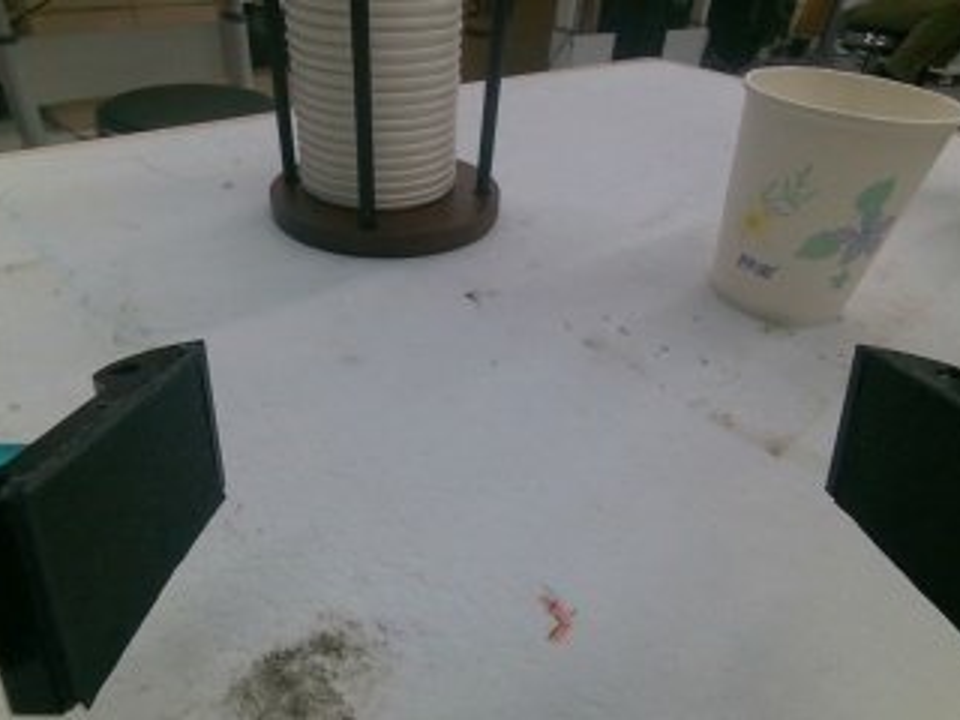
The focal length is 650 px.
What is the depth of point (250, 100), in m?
1.20
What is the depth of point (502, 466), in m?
0.18
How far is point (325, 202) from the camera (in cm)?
28.8
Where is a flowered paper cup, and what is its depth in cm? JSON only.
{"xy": [847, 133], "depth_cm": 20.8}
